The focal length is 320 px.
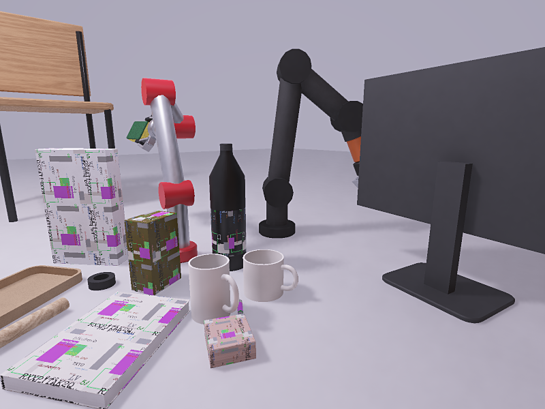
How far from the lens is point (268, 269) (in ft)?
2.087

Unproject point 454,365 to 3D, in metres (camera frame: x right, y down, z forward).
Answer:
(0.271, 0.240, 0.474)

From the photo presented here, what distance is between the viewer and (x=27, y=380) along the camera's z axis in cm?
41.6

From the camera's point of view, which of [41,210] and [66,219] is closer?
[66,219]

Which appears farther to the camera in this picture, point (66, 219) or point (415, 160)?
point (66, 219)

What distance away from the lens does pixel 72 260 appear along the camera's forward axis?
83.4cm

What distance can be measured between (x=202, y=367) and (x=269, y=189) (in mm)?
619

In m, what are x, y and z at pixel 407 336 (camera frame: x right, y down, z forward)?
(0.229, 0.224, 0.542)

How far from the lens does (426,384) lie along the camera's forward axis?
1.438ft

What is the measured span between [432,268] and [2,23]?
1.922m

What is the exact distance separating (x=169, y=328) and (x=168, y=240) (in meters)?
0.213

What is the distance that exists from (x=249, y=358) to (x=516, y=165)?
55.4cm

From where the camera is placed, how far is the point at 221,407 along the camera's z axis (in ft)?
1.317

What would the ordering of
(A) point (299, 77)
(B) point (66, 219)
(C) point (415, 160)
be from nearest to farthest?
(C) point (415, 160), (B) point (66, 219), (A) point (299, 77)

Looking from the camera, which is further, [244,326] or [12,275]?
[12,275]

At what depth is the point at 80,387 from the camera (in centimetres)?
40.4

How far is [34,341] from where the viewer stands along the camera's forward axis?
52.7 centimetres

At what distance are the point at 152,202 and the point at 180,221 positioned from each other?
0.820 meters

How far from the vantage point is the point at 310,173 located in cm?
265.9

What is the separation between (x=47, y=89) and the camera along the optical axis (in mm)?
1533

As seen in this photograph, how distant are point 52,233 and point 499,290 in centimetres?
106.8

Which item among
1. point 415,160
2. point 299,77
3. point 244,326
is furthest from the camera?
point 299,77

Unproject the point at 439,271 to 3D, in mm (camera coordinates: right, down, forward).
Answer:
(353, 142, 672)
